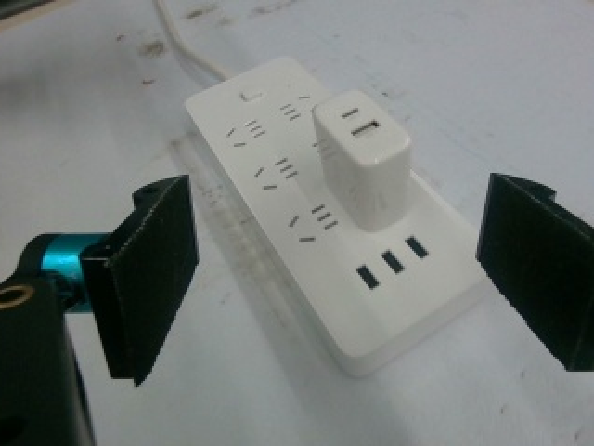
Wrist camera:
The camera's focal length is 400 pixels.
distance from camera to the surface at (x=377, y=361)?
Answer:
Around 17.6 centimeters.
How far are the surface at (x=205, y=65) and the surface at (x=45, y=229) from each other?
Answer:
Around 18.5 centimeters.
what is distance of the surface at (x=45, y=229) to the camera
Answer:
Around 27.2 centimeters.
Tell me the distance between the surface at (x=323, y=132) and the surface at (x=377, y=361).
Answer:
Around 10.4 centimeters.
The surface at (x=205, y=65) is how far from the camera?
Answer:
Around 35.3 centimeters.
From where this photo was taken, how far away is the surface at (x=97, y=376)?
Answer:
Around 20.6 centimeters.
